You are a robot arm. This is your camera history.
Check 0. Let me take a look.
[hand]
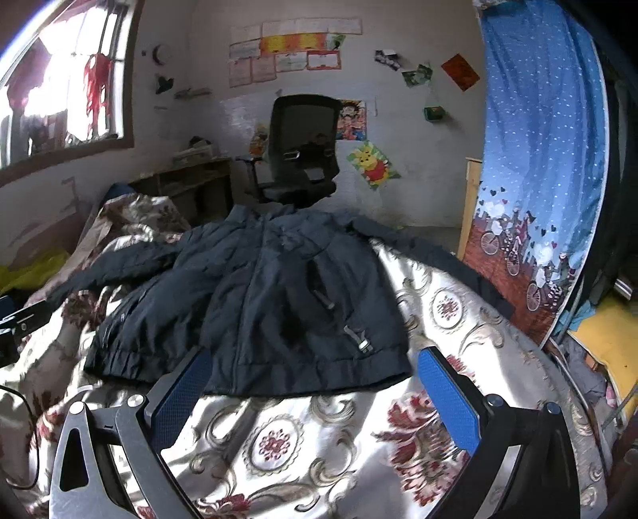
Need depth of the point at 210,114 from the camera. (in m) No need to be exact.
1.6 m

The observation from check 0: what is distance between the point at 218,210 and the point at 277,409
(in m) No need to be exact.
2.1 m

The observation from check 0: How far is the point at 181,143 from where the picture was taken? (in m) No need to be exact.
1.6 m

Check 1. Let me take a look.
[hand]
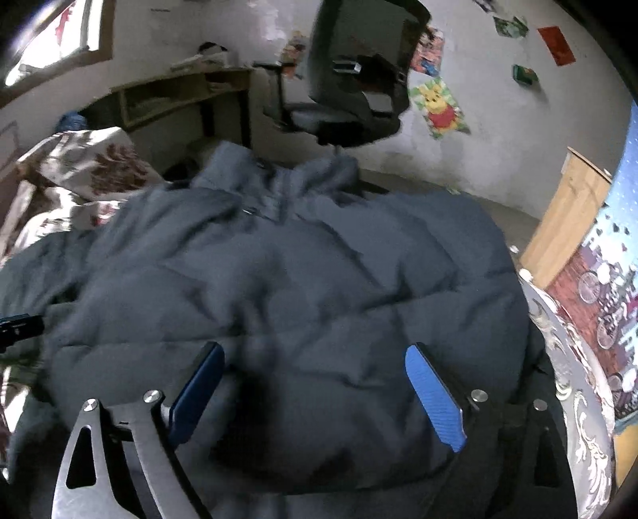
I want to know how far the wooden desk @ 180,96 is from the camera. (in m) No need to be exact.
0.7 m

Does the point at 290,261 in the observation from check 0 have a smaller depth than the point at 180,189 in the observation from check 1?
no

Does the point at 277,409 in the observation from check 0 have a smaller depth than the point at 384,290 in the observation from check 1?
no

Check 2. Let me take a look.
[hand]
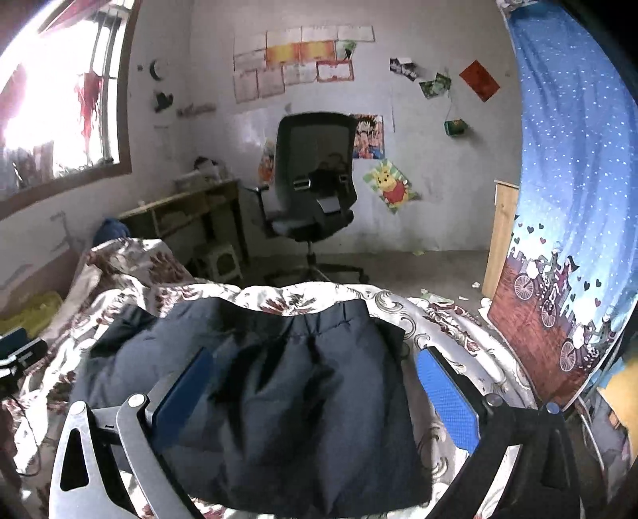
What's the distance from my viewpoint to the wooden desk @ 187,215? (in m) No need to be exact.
1.2 m

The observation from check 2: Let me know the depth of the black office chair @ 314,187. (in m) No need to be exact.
1.1 m

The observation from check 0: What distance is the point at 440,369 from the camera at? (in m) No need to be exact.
0.1 m

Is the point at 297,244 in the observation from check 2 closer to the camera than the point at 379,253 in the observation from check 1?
no

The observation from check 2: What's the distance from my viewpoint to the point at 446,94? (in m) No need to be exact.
1.3 m

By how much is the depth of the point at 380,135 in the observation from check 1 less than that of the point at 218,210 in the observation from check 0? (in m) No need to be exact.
1.4 m

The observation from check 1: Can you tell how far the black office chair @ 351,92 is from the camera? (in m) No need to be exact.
0.6 m

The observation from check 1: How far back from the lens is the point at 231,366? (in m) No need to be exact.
0.1 m

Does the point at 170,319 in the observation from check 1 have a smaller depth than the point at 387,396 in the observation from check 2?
yes

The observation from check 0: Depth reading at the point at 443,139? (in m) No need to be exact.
1.7 m

